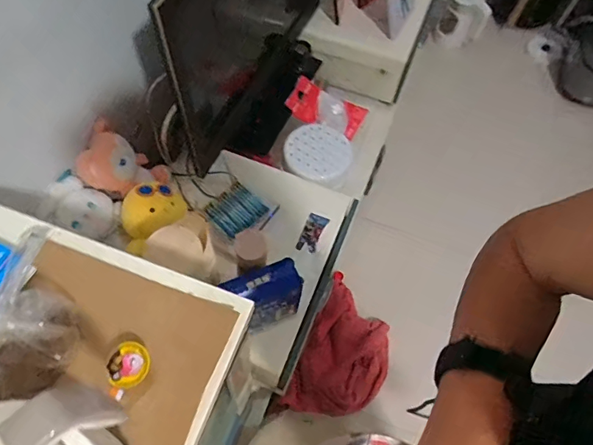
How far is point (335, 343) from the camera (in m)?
1.229
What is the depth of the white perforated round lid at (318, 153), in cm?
129.9
